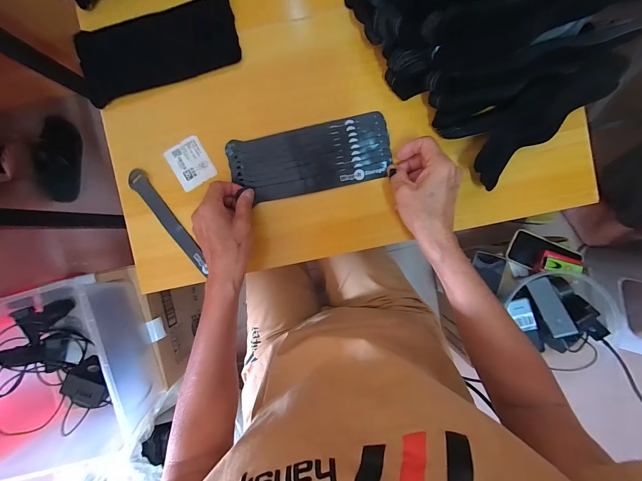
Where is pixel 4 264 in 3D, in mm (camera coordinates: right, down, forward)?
(-964, 73, 856)

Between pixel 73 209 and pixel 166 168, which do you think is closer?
pixel 166 168

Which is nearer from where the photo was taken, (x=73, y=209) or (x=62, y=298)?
(x=62, y=298)

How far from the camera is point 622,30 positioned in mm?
271

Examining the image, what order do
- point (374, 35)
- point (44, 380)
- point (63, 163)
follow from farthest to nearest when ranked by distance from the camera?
1. point (63, 163)
2. point (44, 380)
3. point (374, 35)

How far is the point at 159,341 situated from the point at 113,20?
570 mm

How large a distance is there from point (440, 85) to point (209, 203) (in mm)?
283

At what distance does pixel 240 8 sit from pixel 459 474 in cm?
50.2

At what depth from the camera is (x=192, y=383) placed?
29.6 cm

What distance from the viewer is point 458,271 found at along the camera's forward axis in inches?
11.51

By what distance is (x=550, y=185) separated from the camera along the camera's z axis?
1.188 feet

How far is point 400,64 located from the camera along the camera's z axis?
31.5cm

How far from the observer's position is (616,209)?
70.8 centimetres

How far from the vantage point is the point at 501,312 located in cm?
29.3

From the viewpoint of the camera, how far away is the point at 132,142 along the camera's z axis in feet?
1.18

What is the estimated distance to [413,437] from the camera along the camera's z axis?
19.6cm

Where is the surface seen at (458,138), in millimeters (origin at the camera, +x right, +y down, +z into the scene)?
(169, -125, 345)

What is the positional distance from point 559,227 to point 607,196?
0.537ft

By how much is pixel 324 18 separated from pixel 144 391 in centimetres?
69.3

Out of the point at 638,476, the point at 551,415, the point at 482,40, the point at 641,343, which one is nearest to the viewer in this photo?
the point at 638,476

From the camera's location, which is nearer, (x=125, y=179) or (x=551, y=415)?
(x=551, y=415)

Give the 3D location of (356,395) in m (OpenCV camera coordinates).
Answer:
(0.031, 0.137, 0.248)

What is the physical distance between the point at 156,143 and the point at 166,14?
157 mm
